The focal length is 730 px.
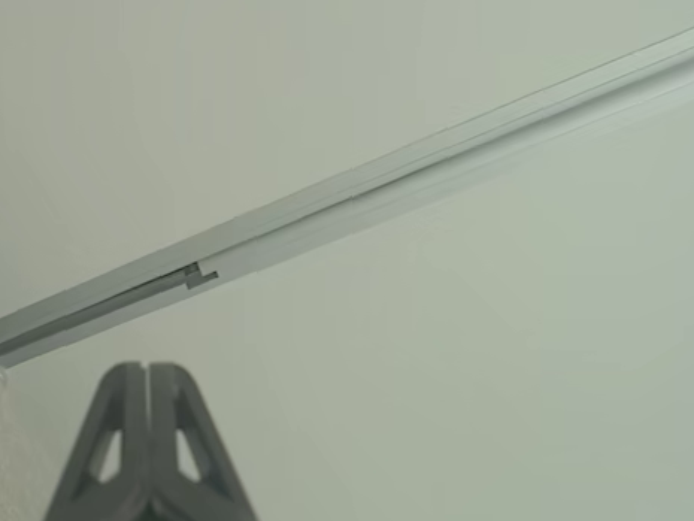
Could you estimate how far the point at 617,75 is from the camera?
2.577 ft

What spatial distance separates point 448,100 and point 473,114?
0.031 meters

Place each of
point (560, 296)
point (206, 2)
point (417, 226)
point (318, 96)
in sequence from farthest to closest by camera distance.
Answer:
point (560, 296) > point (417, 226) > point (318, 96) > point (206, 2)

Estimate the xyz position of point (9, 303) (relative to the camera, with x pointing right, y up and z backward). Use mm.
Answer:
(-343, -41, -697)

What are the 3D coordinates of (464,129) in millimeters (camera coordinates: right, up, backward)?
(108, 126, -766)

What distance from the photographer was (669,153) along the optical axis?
84.6 cm

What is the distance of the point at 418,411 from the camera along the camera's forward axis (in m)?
0.913

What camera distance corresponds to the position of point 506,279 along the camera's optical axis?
0.862m

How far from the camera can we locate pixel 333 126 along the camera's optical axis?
727 millimetres

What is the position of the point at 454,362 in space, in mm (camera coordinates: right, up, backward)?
(121, -119, -894)

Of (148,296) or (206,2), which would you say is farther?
(148,296)

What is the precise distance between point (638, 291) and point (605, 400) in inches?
6.00

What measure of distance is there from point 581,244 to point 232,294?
38.0 centimetres

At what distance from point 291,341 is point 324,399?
0.094 m

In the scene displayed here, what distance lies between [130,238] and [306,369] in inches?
10.29

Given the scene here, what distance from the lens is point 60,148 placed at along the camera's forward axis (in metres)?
0.650

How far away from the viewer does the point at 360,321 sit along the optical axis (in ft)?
2.744

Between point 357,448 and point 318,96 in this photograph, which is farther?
point 357,448

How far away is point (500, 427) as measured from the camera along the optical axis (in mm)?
958

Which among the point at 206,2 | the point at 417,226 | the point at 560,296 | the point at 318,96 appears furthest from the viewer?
the point at 560,296

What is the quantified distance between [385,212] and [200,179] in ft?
0.647

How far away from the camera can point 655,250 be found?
89.7cm
